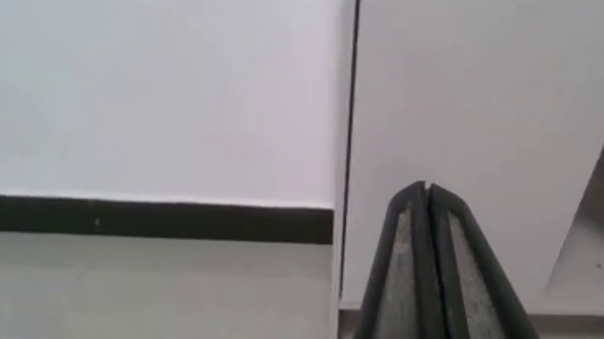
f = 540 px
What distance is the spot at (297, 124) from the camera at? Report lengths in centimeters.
84.9 cm

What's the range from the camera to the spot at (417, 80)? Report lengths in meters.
0.488 m

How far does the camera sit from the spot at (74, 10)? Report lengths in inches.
30.9 in

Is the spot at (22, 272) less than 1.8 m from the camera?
yes

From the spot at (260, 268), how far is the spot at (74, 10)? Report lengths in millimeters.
463 mm

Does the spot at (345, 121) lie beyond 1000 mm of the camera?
no

